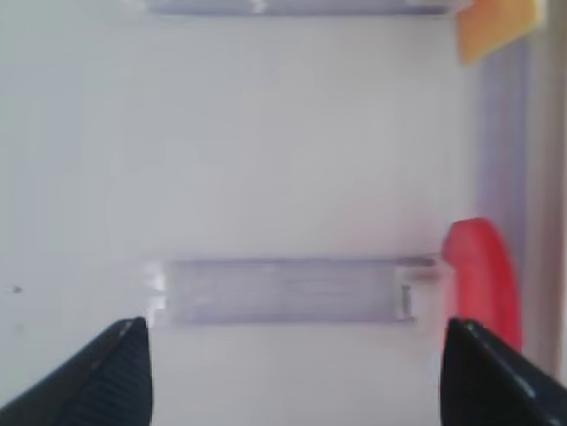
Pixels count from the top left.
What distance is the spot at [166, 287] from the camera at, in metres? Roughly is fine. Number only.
0.29
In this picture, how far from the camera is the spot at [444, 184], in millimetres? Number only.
286
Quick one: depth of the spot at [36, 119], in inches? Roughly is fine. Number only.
11
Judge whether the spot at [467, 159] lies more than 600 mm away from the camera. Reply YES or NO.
NO.
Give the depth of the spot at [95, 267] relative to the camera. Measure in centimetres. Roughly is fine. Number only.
29
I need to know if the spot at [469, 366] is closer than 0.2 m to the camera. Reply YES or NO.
YES.
